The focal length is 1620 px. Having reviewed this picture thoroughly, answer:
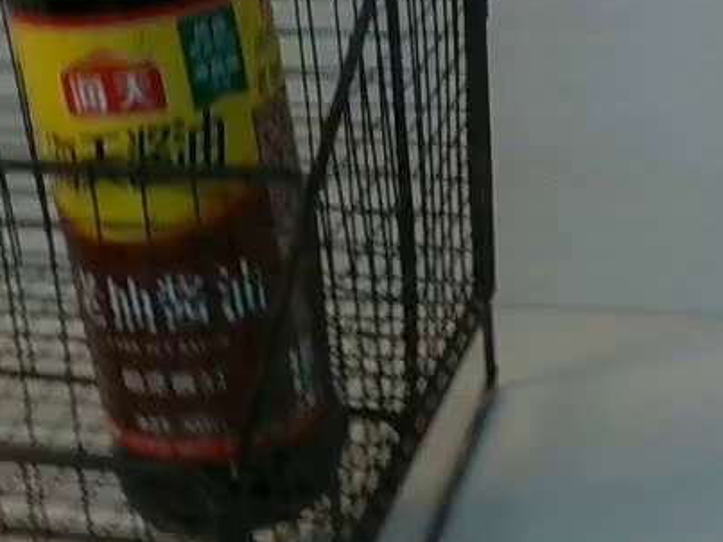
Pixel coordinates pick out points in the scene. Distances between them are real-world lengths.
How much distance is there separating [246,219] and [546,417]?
0.201 metres

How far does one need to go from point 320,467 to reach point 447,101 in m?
0.148

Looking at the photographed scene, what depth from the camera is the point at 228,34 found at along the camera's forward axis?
378mm

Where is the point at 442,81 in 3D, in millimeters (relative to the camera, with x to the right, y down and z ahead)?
(26, -60, 519)

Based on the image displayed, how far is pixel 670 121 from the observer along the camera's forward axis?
57.9 centimetres

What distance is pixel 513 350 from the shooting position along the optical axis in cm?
60.2

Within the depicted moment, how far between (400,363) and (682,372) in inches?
4.92

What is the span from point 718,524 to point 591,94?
0.165 m

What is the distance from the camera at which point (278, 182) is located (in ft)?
1.228

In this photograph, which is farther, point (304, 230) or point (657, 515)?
point (657, 515)

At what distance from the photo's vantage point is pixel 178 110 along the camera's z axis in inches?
14.93

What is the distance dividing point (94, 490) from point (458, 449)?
122 millimetres

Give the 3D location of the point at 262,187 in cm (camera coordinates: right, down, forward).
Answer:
(-2.4, -2.0, 39.2)

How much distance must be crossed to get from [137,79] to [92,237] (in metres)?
0.045

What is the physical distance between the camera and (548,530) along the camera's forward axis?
0.504m

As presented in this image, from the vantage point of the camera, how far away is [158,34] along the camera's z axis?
0.371 meters

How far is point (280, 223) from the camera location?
0.401 meters

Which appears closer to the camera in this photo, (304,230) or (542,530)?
(304,230)

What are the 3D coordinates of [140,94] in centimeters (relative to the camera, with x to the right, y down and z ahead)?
(-5.1, -4.1, 37.7)

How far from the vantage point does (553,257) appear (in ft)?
2.029
